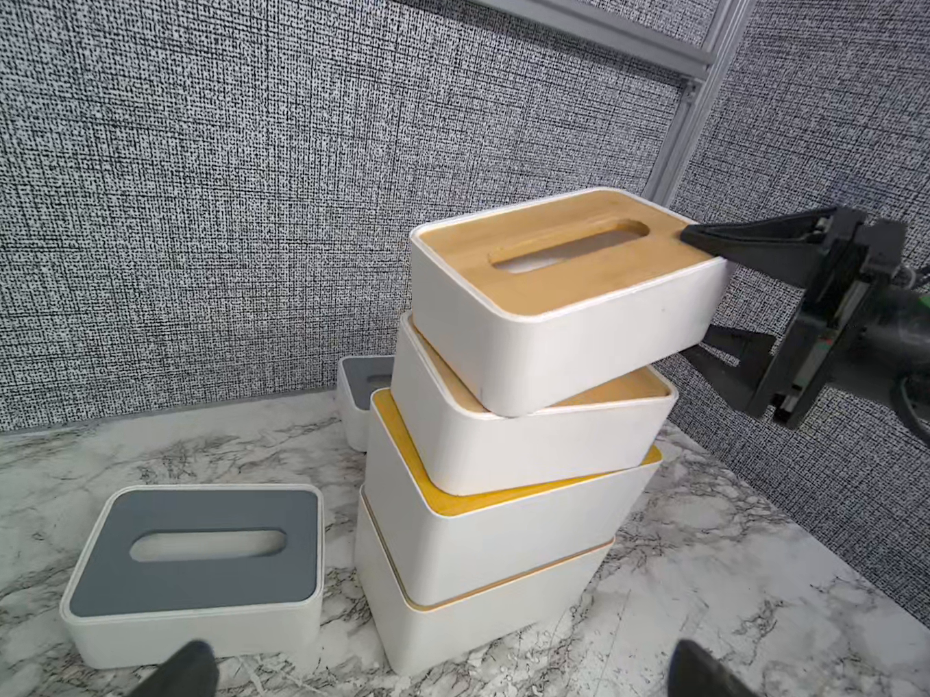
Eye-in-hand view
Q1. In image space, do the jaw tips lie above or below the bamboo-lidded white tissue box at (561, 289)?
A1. below

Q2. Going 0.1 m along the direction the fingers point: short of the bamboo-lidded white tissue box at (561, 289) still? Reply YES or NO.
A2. YES

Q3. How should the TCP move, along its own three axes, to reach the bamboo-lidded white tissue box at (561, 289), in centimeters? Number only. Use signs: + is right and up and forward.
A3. +6.7, +2.9, +17.5

